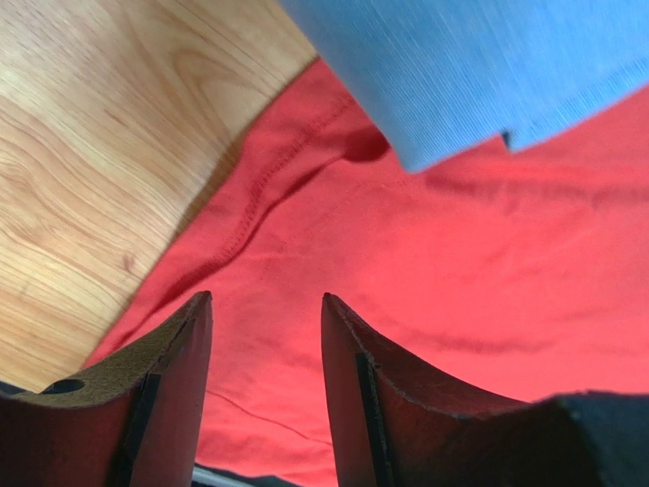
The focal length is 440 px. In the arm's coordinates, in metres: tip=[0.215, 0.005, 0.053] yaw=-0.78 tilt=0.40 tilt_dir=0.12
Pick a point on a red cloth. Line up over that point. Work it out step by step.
Red cloth: pixel (510, 259)
Where the gripper would land: (238, 233)
Offset right in the image ≈ 0.150 m
Offset up in the image ≈ -0.037 m
Image right, in the arm's axes = (cos(yaw), sin(yaw)) = (cos(-0.78), sin(-0.78)) = (0.711, -0.703)
Image up, in the arm's axes = (-sin(yaw), cos(yaw)) = (0.703, 0.711)
Move = offset right × image right + offset up × image up = 0.150 × (0.711, -0.703) + (-0.037) × (0.703, 0.711) = (0.081, -0.132) m
Target = tip + move = (0.215, 0.005) + (0.081, -0.132) = (0.296, -0.127) m
Length of the move = √(0.081² + (-0.132)²) = 0.155 m
Lined up before the move (within 0.02 m)? 0.155 ≥ 0.02, so no
